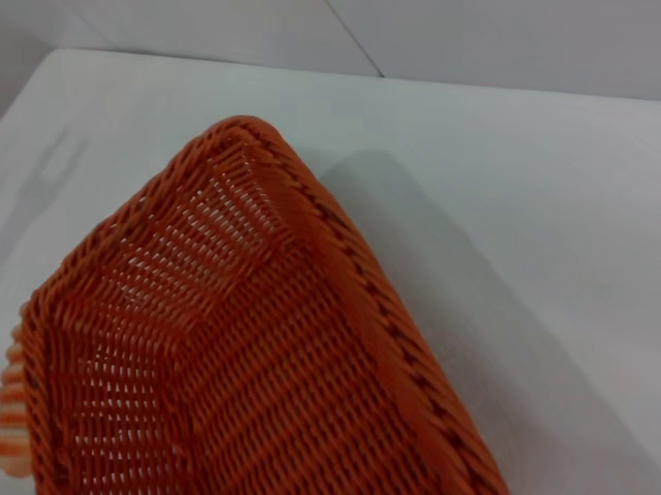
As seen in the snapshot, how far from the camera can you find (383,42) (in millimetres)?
411

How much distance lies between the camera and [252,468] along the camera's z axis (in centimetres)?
35.7

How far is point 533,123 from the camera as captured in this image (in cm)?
36.6

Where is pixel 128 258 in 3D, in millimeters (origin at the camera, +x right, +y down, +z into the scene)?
(-131, 6, 393)

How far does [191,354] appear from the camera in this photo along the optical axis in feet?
1.40

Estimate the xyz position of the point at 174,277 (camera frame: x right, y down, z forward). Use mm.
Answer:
(-109, 19, 417)

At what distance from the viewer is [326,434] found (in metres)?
0.34

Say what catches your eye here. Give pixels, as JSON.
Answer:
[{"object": "bread", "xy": [8, 396]}]

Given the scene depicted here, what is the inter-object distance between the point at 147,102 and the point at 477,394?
0.47 metres

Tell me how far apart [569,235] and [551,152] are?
0.06m

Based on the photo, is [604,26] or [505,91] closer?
[604,26]

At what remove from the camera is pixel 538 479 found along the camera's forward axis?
27.8 centimetres

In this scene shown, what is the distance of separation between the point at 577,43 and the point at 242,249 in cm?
23.8

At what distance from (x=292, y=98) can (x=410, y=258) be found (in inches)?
7.97

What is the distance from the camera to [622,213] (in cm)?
31.3

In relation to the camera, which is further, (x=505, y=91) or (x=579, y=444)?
(x=505, y=91)

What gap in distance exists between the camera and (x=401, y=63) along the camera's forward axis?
1.393 feet

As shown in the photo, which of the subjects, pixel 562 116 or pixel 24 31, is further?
pixel 24 31
